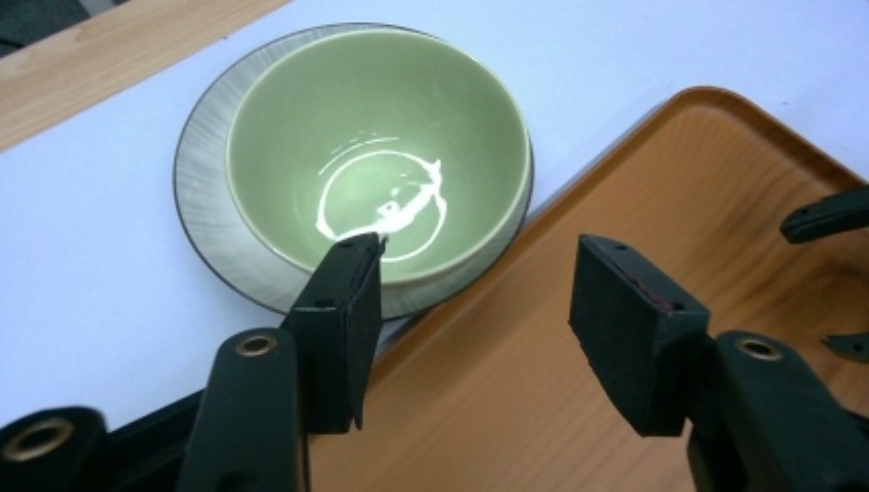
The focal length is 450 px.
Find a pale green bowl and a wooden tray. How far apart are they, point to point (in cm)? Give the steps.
Pale green bowl: at (378, 146), depth ≈ 25.5 cm
Wooden tray: at (492, 417), depth ≈ 20.6 cm
Difference in the image plane ≈ 14.9 cm
Depth difference = 25.5 - 20.6 = 4.9 cm
Total distance = √(difference in the image plane² + depth difference²) = √(14.9² + 4.9²) = 15.7 cm
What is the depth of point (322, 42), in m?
0.201
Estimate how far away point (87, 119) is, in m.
0.262
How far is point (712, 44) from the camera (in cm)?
31.6
